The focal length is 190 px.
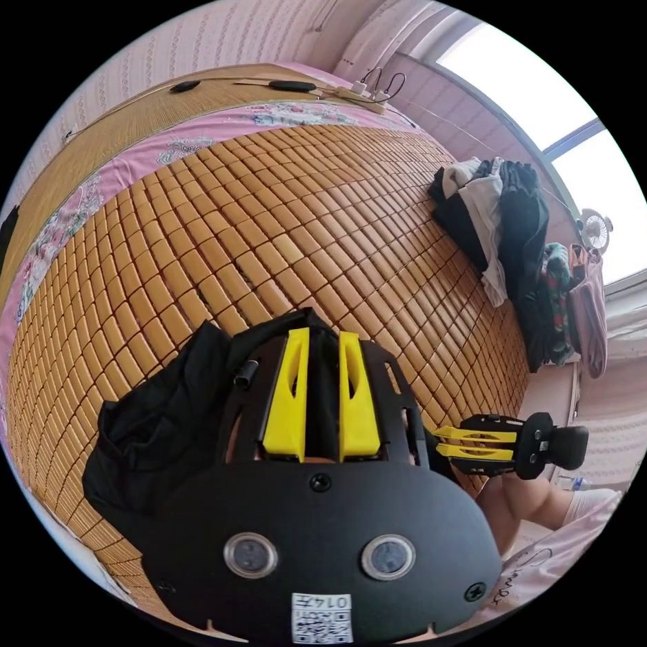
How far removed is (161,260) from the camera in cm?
15.9

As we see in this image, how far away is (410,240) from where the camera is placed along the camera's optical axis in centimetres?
27.4

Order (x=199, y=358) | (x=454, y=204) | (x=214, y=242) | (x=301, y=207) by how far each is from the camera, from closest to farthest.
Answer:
1. (x=199, y=358)
2. (x=214, y=242)
3. (x=301, y=207)
4. (x=454, y=204)

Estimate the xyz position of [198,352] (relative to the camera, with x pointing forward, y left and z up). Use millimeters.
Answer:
(148, 109, -24)

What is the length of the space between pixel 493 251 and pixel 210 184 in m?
0.479

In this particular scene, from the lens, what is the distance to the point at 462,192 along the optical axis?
0.829 feet

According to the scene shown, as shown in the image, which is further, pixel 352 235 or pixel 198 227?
pixel 352 235

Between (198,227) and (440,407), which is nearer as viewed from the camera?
(198,227)

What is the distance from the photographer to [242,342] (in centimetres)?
16.0

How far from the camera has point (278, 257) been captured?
200 millimetres

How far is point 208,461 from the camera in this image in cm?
13.5

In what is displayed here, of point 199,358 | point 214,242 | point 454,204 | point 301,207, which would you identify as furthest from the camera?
point 454,204

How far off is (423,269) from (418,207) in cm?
14.4

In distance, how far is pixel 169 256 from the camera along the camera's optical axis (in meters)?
0.163

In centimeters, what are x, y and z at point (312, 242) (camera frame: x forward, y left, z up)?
(21.7, 1.4, 9.5)

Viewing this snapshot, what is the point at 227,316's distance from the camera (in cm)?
17.2

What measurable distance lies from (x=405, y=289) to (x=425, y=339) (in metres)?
0.072

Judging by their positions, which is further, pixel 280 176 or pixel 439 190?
pixel 439 190

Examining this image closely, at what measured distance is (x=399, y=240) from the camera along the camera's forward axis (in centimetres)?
26.5

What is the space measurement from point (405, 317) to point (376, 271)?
0.225ft

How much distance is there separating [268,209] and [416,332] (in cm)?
24.3

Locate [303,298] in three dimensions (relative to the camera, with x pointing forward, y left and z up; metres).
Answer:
(0.199, 0.020, 0.026)

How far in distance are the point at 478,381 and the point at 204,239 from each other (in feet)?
1.464
